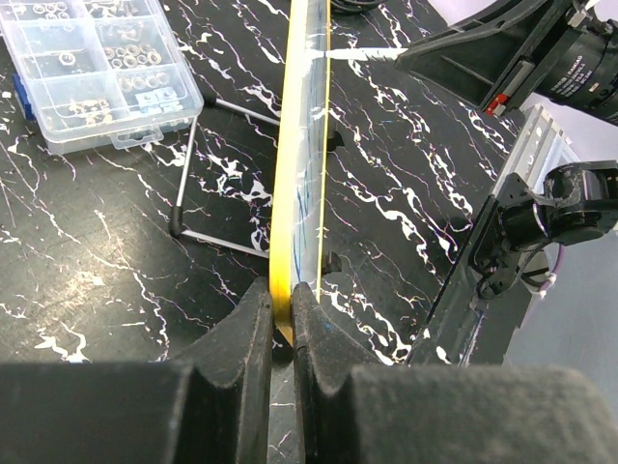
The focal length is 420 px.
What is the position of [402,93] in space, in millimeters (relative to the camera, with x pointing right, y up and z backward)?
(128, 191, -585)

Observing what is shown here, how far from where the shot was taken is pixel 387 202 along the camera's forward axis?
510 millimetres

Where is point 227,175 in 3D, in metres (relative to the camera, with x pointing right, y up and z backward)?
(-0.081, 0.056, -0.411)

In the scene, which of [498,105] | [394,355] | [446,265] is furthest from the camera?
[446,265]

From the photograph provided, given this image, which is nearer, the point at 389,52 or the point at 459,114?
the point at 389,52

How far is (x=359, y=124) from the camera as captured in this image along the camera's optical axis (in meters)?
0.524

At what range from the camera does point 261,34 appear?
19.17 inches

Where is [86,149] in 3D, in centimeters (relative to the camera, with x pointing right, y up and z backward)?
(-19.2, 7.1, -34.9)

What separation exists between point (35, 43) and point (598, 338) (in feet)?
2.618

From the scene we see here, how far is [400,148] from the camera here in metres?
0.549

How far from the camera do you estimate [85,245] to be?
1.075 ft

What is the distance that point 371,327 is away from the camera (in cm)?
44.5

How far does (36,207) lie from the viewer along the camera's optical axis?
318 millimetres

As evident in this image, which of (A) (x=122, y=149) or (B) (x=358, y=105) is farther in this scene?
(B) (x=358, y=105)

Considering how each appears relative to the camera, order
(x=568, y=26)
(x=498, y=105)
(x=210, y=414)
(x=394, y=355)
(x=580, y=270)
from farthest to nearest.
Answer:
(x=580, y=270)
(x=394, y=355)
(x=498, y=105)
(x=568, y=26)
(x=210, y=414)

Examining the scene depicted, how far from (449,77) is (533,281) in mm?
380

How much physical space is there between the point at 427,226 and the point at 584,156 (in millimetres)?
465

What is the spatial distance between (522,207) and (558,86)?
0.253m

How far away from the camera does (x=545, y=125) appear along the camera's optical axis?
0.759 metres

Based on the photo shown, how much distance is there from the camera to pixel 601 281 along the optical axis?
0.701 meters

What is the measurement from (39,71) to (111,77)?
0.053 metres

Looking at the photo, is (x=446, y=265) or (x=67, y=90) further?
(x=446, y=265)

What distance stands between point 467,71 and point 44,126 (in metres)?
0.331
